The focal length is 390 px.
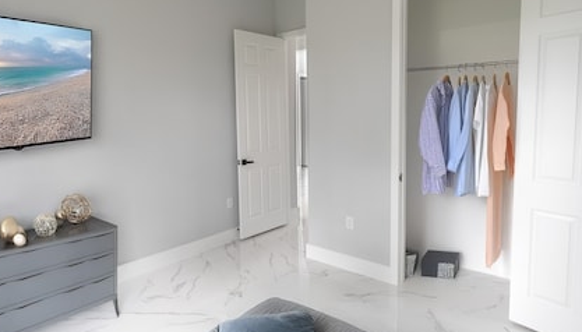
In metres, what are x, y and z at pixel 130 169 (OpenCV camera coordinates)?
(-1.33, 0.02, 3.12)

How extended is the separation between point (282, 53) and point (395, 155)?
199 centimetres

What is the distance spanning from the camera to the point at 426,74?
3.40 meters

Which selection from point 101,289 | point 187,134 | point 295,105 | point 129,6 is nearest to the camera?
point 101,289

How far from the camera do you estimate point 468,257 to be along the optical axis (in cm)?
340

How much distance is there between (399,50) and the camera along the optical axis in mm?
2851

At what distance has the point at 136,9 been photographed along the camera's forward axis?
9.89 ft

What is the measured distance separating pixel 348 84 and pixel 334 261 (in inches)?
60.7

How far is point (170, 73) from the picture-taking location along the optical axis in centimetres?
333

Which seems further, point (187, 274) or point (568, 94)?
point (187, 274)

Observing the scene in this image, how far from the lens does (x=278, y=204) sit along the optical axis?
176 inches

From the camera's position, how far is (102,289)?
8.17ft

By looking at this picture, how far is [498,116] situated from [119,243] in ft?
9.88

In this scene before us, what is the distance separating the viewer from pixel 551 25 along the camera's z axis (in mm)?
2135

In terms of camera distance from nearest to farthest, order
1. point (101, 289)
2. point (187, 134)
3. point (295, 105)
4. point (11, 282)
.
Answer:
point (11, 282) → point (101, 289) → point (187, 134) → point (295, 105)

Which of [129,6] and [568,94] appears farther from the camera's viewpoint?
[129,6]

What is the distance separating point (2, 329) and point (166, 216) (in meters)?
1.52

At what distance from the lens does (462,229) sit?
3407 millimetres

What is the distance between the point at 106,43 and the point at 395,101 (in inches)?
88.8

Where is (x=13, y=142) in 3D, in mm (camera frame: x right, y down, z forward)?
(-1764, -148, 2346)

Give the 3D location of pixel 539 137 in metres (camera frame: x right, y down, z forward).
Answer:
(1.39, -0.17, 2.26)

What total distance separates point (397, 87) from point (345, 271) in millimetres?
1591

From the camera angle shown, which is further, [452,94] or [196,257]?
[196,257]
